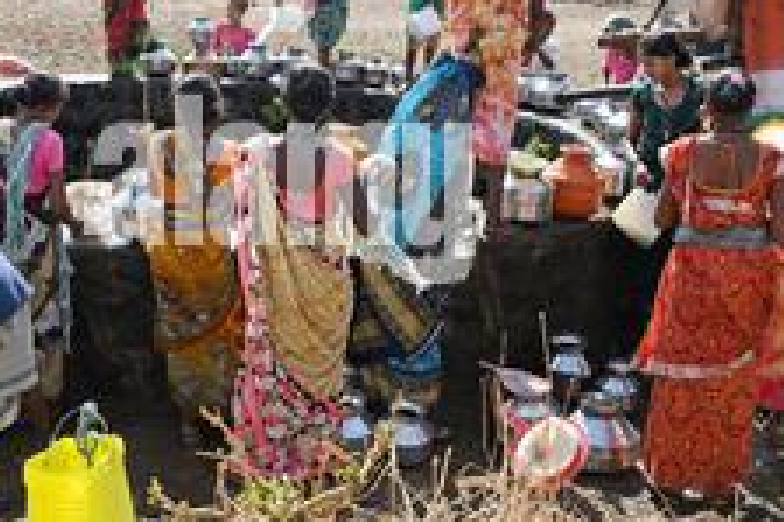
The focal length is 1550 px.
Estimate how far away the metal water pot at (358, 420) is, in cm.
617.2
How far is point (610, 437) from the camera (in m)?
6.191
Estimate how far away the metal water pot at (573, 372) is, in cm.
662.1
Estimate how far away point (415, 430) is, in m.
6.262
